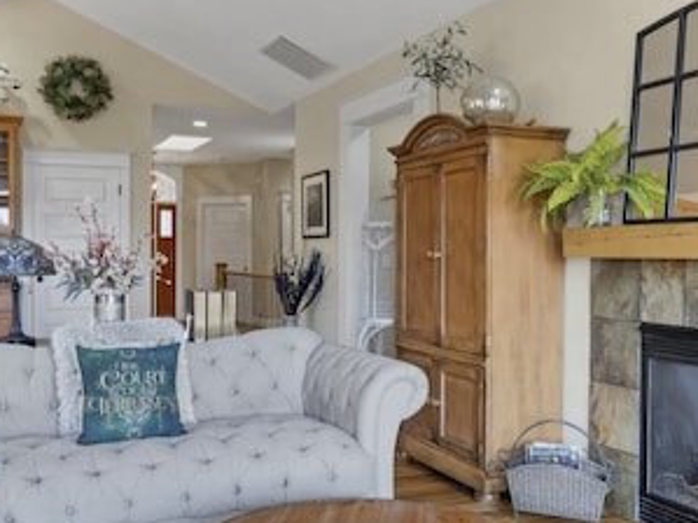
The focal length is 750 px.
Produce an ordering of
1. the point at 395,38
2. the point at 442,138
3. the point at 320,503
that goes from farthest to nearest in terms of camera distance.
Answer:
the point at 395,38, the point at 442,138, the point at 320,503

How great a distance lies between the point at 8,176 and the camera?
6.22 metres

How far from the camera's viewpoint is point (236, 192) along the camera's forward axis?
11.5 m

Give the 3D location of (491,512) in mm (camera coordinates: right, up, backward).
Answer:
(666, -1189, -3623)

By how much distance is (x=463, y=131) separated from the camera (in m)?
3.93

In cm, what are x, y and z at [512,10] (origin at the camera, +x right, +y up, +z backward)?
(92, 142, -431)

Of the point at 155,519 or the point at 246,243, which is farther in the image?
the point at 246,243

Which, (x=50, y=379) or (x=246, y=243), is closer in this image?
(x=50, y=379)

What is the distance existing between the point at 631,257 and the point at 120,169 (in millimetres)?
5114

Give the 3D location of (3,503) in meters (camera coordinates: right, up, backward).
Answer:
(-1.16, -0.81, -2.45)

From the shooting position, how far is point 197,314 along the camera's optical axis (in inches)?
327

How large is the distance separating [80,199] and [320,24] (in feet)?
9.64

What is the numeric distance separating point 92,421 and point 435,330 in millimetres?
1972

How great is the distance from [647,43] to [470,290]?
1407mm

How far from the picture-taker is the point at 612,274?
12.1ft

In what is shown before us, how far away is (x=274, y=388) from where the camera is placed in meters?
3.48

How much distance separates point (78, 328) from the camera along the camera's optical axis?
3.18m

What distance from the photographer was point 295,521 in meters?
2.16

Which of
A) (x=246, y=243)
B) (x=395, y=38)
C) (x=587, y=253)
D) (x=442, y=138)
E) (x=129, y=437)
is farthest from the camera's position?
(x=246, y=243)

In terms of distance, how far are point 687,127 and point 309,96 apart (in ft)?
13.7

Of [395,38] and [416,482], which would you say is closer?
[416,482]

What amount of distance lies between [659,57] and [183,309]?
9.10 m

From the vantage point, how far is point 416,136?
441 cm
